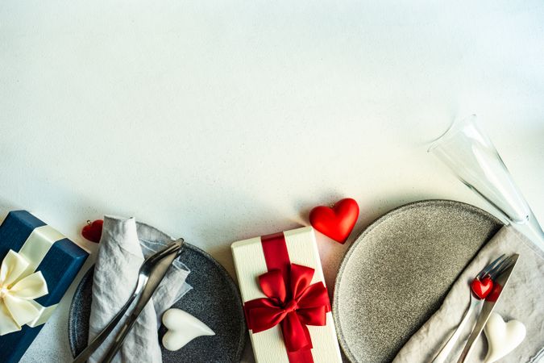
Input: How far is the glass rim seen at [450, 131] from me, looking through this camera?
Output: 771mm
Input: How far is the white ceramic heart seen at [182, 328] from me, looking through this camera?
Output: 741mm
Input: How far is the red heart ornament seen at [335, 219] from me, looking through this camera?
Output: 748mm
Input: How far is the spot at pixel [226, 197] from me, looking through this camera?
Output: 779mm
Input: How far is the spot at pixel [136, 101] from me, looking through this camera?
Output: 786mm
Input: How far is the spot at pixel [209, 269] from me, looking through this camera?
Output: 750mm
